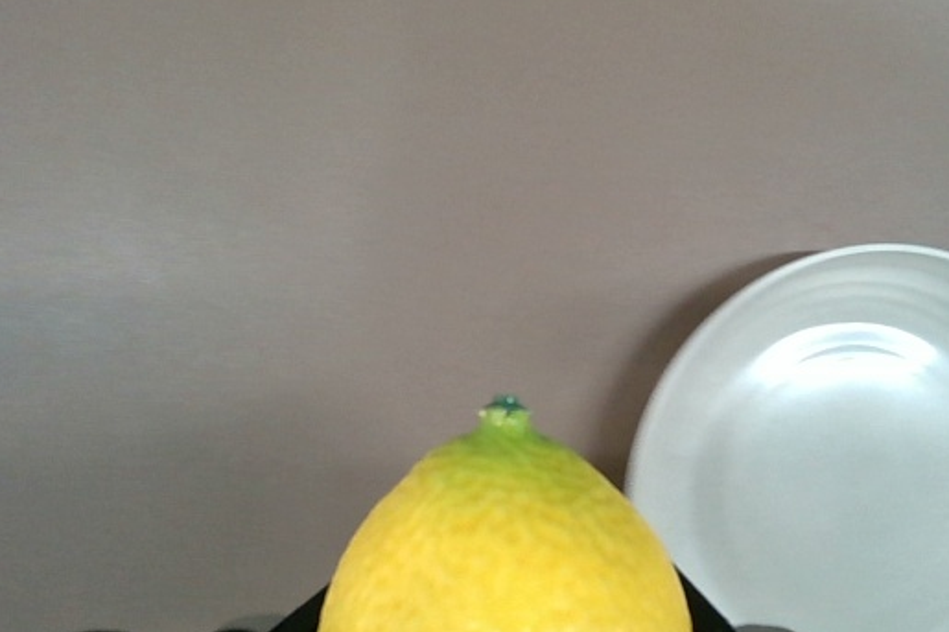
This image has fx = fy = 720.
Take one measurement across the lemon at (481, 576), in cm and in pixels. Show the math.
Actual size ≈ 5.5 cm
Edges: (332, 576), (677, 576)
Size in pixels = 677 − 332 = 345 px
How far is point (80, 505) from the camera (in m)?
0.256
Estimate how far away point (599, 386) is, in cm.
27.8
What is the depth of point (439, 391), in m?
0.271
